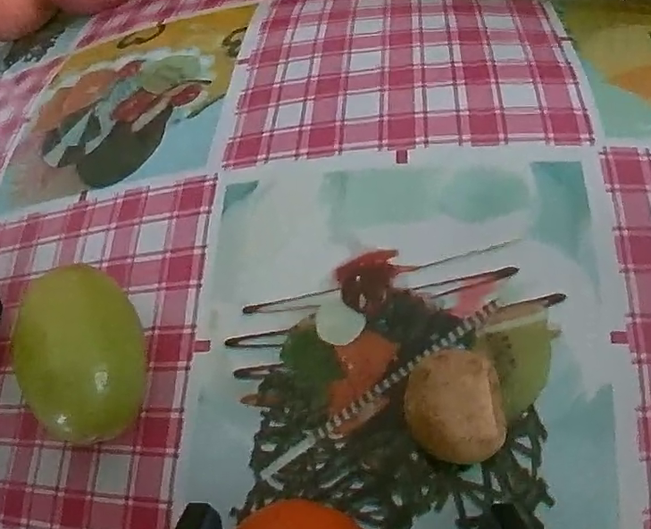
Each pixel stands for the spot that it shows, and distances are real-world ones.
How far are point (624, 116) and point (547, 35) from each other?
0.170 ft

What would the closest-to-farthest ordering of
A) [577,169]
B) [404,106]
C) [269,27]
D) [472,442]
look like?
[472,442] → [577,169] → [404,106] → [269,27]

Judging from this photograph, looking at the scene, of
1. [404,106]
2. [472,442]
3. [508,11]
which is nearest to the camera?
[472,442]

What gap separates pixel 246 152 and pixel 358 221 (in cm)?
5.2

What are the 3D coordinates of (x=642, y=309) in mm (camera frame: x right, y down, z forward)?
(85, 9, 130)

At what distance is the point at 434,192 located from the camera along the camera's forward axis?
161mm

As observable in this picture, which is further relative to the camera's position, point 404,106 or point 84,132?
point 84,132

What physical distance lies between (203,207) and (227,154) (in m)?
0.02

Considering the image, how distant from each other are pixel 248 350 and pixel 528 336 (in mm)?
77

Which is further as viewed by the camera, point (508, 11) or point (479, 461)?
point (508, 11)

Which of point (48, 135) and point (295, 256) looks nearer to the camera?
point (295, 256)

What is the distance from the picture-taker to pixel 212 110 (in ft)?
0.68

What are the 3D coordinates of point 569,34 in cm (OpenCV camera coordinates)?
(9.3, -9.5, 18.8)

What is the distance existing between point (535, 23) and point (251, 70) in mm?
115

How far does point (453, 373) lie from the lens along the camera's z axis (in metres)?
0.12

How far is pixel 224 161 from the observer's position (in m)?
0.19

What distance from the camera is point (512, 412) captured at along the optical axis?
0.13 metres

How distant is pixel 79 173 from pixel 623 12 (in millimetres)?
236

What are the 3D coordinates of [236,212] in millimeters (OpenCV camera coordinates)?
(-29, -17, 176)

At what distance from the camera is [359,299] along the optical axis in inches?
5.96

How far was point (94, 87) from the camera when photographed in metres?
0.24

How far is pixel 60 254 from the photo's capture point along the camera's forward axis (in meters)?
0.19

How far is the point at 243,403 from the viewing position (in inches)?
5.69
